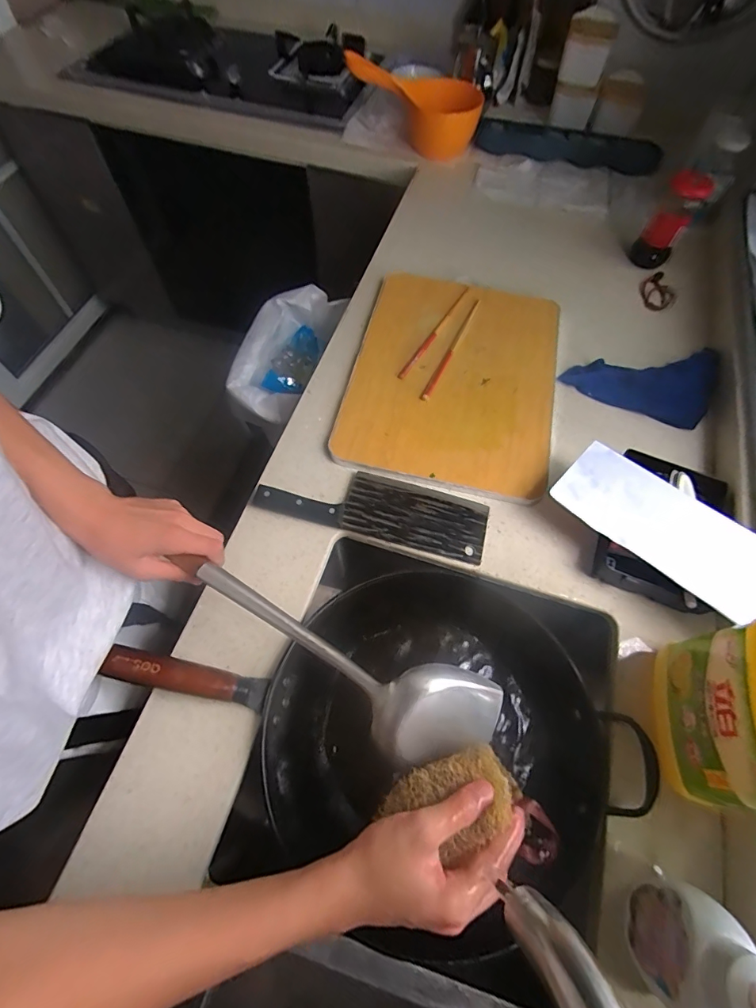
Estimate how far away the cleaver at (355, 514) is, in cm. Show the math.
Endpoints: (257, 485), (484, 547)
Real span ≈ 30.2 cm
Span in pixels = √((484 - 257)² + (547 - 485)²) = 235 px
Focal length ≈ 450 px
Depth = focal length · real span / span in pixels = 450 · 30.2 / 235 = 57.8 cm
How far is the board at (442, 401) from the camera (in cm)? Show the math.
Endpoints: (344, 390), (551, 432)
Real span ≈ 31.7 cm
Span in pixels = √((551 - 344)² + (432 - 390)²) = 211 px
Depth = focal length · real span / span in pixels = 450 · 31.7 / 211 = 67.6 cm
